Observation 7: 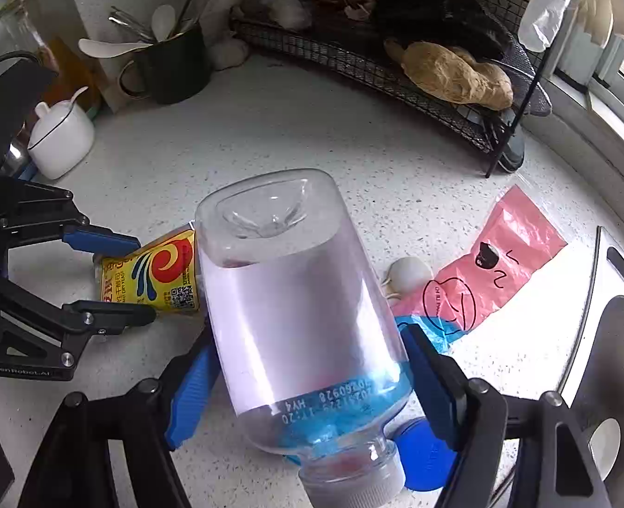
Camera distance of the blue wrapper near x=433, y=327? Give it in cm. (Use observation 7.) 12.9
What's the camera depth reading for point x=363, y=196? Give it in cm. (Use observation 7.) 19.9
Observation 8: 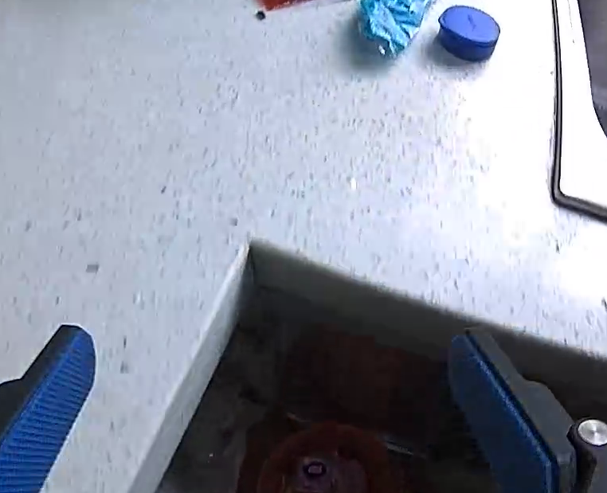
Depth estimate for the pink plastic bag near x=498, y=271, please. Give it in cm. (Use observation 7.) 12.4
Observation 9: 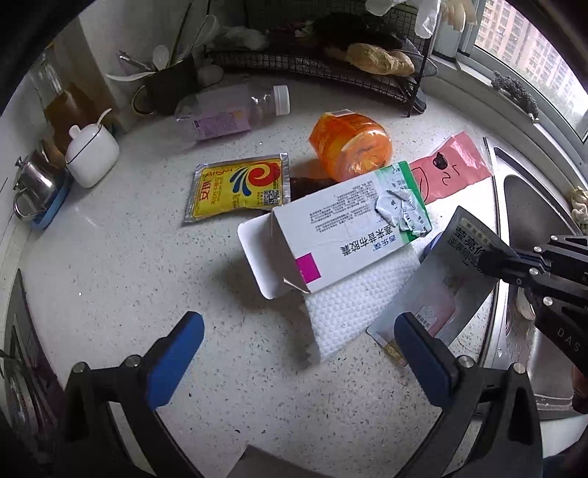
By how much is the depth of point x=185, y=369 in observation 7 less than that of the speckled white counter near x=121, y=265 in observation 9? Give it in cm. 9.0
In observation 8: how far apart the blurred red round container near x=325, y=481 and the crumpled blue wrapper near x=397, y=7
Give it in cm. 78.0
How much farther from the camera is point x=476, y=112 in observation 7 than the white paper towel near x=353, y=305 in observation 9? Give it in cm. 4.4
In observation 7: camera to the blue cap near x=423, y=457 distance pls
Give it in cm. 10.4
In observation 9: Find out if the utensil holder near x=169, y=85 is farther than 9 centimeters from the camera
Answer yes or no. Yes
